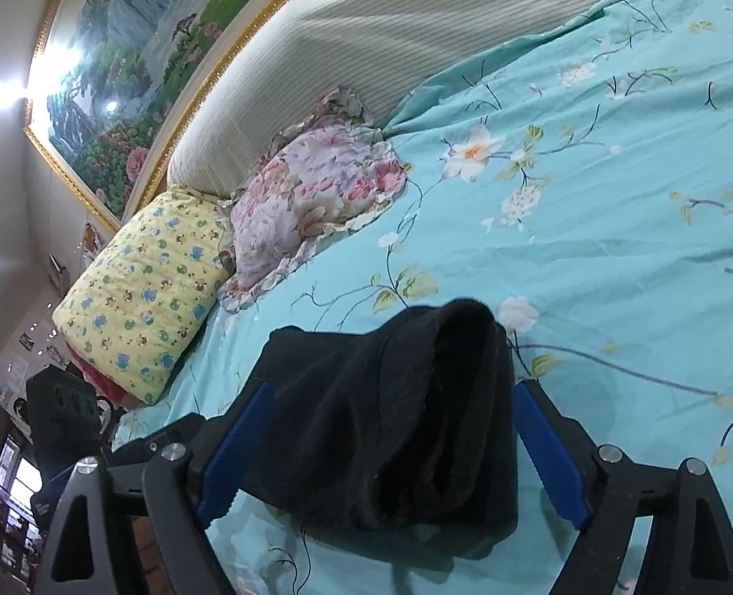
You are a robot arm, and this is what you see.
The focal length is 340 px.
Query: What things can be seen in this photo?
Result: A folded dark cloth, two pillows, a floral bedsheet, a headboard, a framed painting and gripper jaws
Query: How far is pixel [177, 41] beyond pixel [333, 156] as seen from the camera? (Unit: mm)
Result: Approximately 123 mm
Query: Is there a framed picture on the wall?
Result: Yes, there is.
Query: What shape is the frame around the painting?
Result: Rectangular
Query: Depth to the spot at [395, 411], please. (Unit: mm)
Result: Approximately 137 mm
